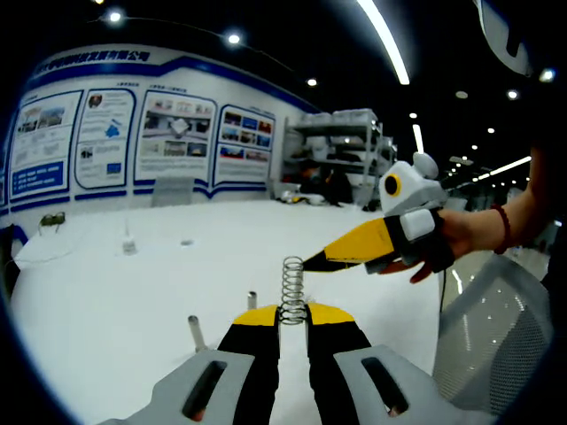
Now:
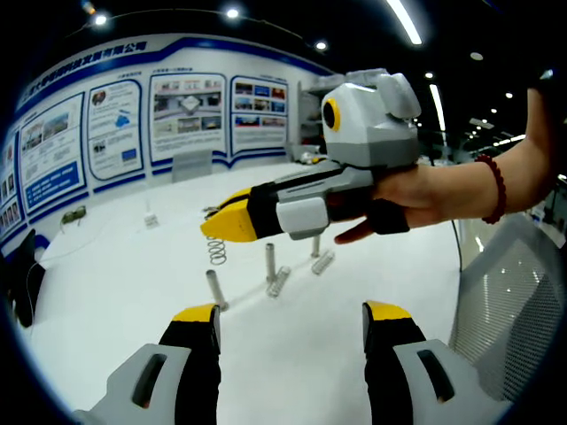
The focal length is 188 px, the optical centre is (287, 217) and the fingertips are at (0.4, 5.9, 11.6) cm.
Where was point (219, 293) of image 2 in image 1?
[200, 339]
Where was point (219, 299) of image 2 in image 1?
[200, 344]
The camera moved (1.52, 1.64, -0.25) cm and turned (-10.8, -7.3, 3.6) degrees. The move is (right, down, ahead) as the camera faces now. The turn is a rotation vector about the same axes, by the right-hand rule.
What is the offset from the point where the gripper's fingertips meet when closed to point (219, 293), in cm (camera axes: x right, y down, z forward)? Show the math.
In image 1: (200, 339)
Lens distortion: too large to triangulate
Depth ≈ 19.0 cm
Right of the camera ≈ -7.8 cm
Down from the camera ≈ 8.7 cm
From the fingertips = (right, down, depth) - fingertips = (-7.8, 8.7, 19.0) - (0.4, 5.9, 11.6) = (-8.2, 2.8, 7.4) cm
Between the fingers? no
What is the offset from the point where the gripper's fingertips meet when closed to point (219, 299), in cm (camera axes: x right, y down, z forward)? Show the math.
In image 1: (200, 344)
Lens distortion: too large to triangulate
Depth ≈ 19.2 cm
Right of the camera ≈ -7.9 cm
Down from the camera ≈ 9.6 cm
From the fingertips = (right, down, depth) - fingertips = (-7.9, 9.6, 19.2) - (0.4, 5.9, 11.6) = (-8.3, 3.7, 7.6) cm
Between the fingers? no
